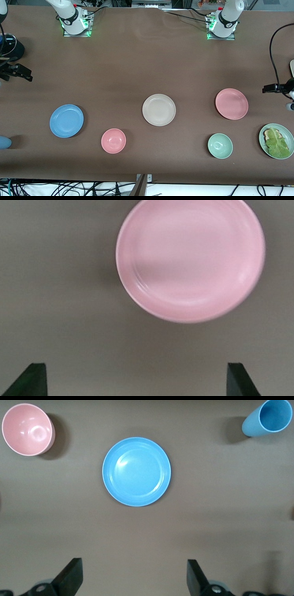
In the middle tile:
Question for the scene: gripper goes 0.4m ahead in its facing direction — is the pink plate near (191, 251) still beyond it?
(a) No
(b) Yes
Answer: (a)
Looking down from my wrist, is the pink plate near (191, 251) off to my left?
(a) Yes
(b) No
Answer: (b)
